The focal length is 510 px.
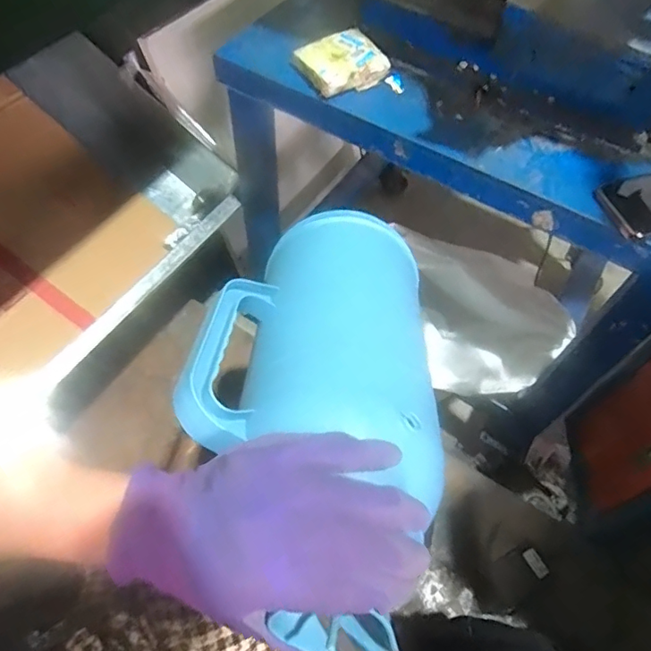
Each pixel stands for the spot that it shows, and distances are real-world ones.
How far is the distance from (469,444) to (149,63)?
3.106 feet

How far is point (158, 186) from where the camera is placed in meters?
1.020

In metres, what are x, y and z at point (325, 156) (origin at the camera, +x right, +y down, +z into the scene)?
(0.001, -0.427, 1.286)

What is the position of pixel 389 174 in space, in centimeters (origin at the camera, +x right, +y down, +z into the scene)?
(17.1, -40.4, 136.9)

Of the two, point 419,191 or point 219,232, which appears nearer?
point 219,232

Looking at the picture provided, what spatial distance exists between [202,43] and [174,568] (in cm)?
88.8

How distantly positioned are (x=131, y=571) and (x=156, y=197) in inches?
33.56

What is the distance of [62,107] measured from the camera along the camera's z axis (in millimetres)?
1014

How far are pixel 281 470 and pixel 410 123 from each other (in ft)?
1.549

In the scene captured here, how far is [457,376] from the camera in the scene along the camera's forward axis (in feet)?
2.535

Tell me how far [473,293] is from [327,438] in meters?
0.598

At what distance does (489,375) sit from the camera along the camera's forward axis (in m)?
0.775

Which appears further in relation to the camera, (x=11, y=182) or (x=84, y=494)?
(x=11, y=182)

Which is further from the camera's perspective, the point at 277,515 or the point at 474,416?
the point at 474,416

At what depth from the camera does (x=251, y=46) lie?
2.128 feet

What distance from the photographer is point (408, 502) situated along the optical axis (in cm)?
27.3

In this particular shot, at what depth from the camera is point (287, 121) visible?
3.584 feet

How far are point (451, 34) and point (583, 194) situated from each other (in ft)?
0.872

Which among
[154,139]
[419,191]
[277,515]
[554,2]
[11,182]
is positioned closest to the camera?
[277,515]

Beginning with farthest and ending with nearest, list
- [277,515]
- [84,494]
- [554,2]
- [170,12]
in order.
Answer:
[170,12] > [554,2] > [84,494] > [277,515]

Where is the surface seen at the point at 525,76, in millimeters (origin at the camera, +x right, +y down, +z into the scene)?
(233, -291, 596)

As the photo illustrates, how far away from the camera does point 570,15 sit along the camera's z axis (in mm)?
555

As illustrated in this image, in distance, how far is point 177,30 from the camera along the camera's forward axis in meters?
0.851
